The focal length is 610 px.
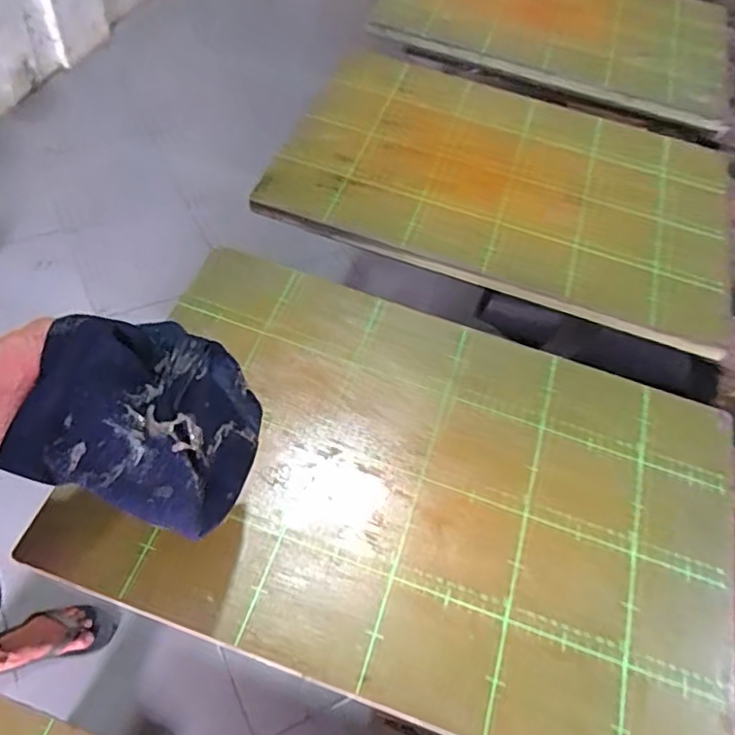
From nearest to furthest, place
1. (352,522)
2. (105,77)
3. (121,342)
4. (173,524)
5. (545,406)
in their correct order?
(173,524) → (121,342) → (352,522) → (545,406) → (105,77)

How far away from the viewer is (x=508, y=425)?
629mm

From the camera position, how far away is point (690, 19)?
44.41 inches

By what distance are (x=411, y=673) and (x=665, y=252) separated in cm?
59.5

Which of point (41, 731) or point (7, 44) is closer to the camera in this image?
point (41, 731)

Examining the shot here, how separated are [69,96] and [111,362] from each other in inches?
82.31

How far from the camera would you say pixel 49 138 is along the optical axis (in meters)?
1.99

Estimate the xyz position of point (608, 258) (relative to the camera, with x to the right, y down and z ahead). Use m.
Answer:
(0.292, -0.129, 0.778)

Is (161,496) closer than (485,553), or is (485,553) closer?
(161,496)

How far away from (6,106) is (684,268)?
2018 millimetres

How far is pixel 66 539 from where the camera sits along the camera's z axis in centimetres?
49.1

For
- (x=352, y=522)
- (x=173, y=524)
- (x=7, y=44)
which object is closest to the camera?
(x=173, y=524)

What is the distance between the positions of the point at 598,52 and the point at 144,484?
1069 mm

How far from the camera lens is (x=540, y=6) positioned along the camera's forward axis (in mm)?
1105

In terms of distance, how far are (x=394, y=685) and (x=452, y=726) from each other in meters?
0.05

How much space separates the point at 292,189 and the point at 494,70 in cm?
46.1

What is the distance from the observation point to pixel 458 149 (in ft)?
2.84

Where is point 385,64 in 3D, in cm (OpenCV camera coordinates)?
(2.4, -44.7, 95.2)

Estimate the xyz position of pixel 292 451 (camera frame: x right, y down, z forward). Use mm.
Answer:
(-73, 82, 573)

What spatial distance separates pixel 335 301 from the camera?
679 mm

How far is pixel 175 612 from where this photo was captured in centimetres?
48.2

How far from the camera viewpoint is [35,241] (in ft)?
6.00
